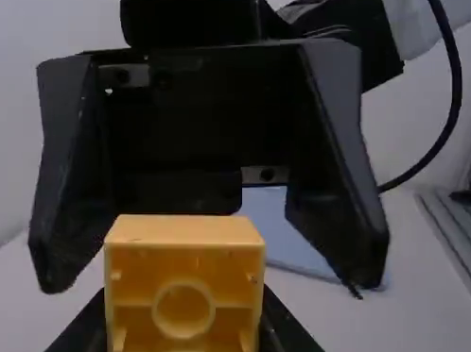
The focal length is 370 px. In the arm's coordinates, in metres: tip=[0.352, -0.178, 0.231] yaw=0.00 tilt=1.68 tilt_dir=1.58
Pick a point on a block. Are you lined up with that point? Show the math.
Block: pixel (184, 304)
Spot straight below the gripper: (184, 304)
Gap right in the picture ≈ 0.000 m
Gap up in the picture ≈ -0.016 m
Picture right, in the arm's axes = (cos(yaw), sin(yaw)) = (cos(0.00), sin(0.00)) = (1.000, 0.000)
Picture up, in the arm's axes = (-sin(yaw), cos(yaw)) = (0.000, 1.000)
Move = gap right × picture right + gap up × picture up = 0.000 × (1.000, 0.000) + (-0.016) × (0.000, 1.000) = (0.000, -0.016) m
New position = tip + move = (0.352, -0.178) + (0.000, -0.016) = (0.352, -0.194) m
Distance to move = √(0.000² + (-0.016)²) = 0.016 m
Lined up (within 0.02 m)? 0.016 < 0.02, so yes
